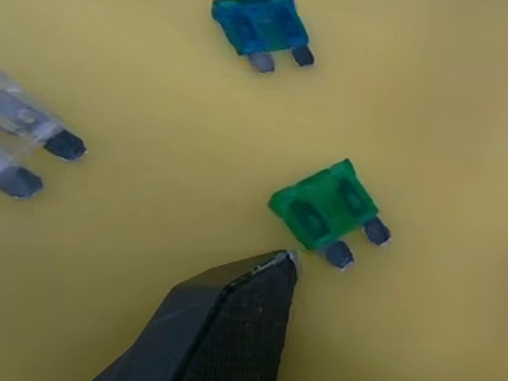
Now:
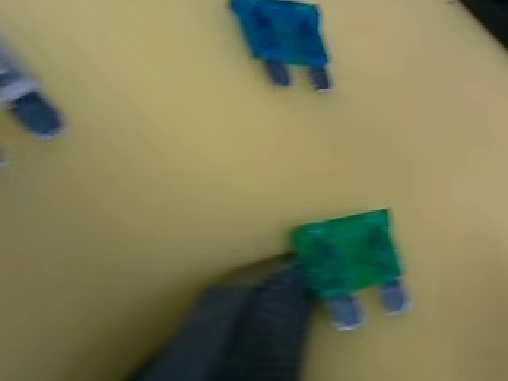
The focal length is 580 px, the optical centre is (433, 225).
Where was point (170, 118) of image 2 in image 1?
[176, 123]
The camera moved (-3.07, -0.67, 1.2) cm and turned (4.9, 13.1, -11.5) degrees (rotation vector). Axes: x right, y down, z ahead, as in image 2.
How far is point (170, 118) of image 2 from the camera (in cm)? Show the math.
Same point in image 1: (176, 123)
Lens distortion: small
Corrected for the turn = (176, 123) rotated by (-4.9, -13.1, 11.5) degrees = (28, 94)
Parallax in x = 28 - 170 = -142 px
Pixels from centre = 28 - 433 = -405 px
Depth = (focal length * move right - pixels from centre * move ahead) / parallax = (580 * (-3.07) - (-405) * 1.2) / (-142) = (-1780.6 - (-486)) / (-142) = -1294.6 / (-142) = 9.1 cm
